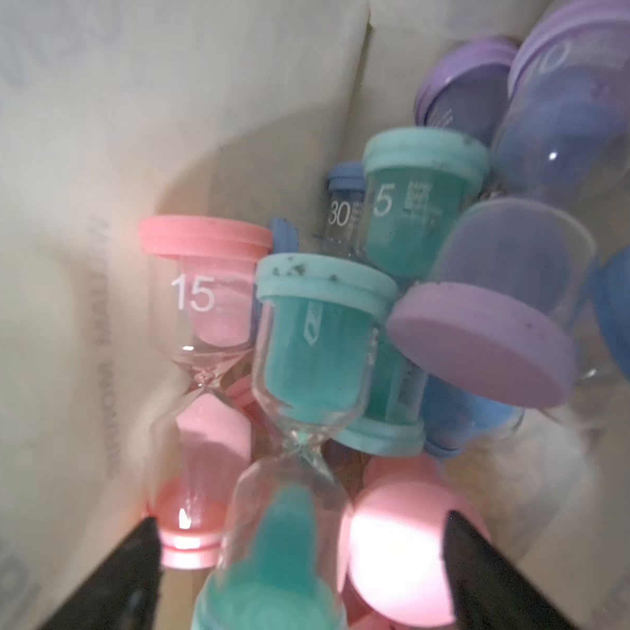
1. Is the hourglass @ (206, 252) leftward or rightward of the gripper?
For the hourglass @ (206, 252), it's left.
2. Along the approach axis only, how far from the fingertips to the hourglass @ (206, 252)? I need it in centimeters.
Looks like 4.0 cm.
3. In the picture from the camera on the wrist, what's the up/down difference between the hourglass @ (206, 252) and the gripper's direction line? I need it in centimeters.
Just 5.8 cm up.
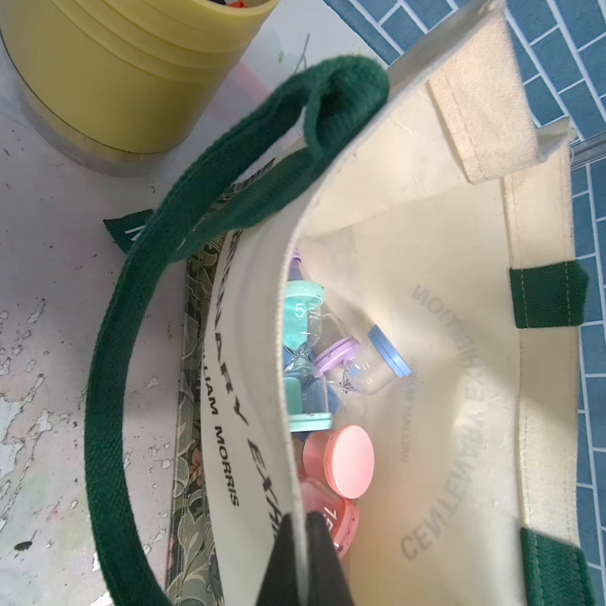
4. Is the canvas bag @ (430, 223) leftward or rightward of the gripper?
For the canvas bag @ (430, 223), it's right.
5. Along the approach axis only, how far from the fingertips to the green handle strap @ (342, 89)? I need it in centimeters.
Looks like 3.6 cm.
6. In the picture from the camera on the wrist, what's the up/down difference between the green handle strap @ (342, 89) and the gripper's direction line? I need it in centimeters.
Just 9.6 cm up.
